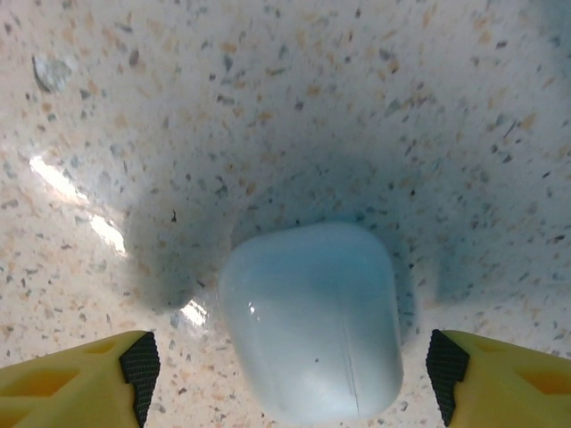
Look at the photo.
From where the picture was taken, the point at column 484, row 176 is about 0.091 metres away.
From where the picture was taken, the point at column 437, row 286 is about 0.103 metres away.
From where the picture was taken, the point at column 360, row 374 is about 0.088 metres away.
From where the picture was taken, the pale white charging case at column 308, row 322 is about 0.082 metres away.
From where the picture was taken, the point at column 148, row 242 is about 0.096 metres away.
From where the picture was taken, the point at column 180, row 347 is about 0.110 metres away.
